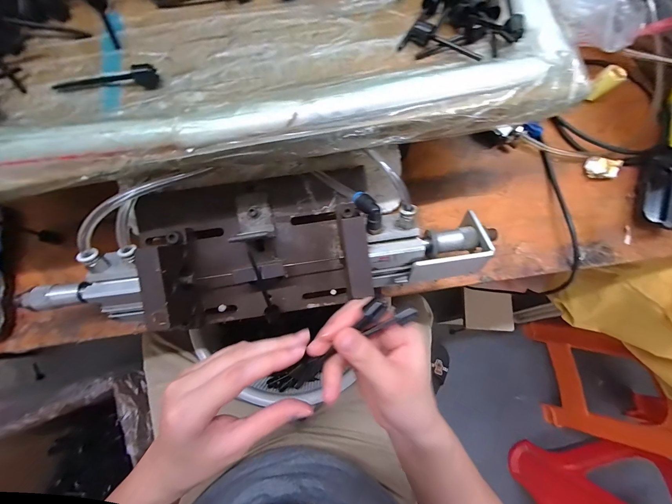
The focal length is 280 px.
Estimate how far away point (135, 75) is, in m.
0.23
